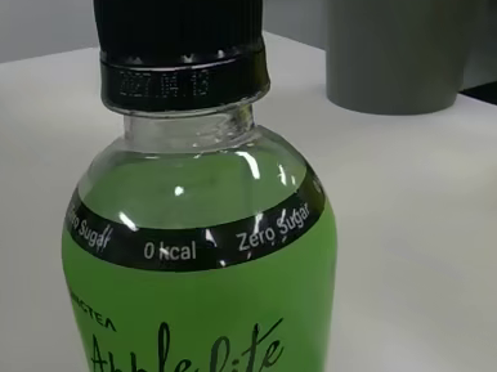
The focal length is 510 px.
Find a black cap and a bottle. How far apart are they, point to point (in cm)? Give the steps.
Black cap: at (205, 35), depth: about 8.1 cm
Bottle: at (201, 272), depth: about 9.1 cm
Gap across the image: about 3.8 cm
Depth gap = 9.1 - 8.1 = 1.0 cm
Total distance = sqrt(gap across the image^2 + depth gap^2) = sqrt(3.8^2 + 1.0^2) = 3.9 cm
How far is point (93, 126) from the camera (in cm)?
62.6
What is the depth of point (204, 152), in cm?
9.3
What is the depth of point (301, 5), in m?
2.048
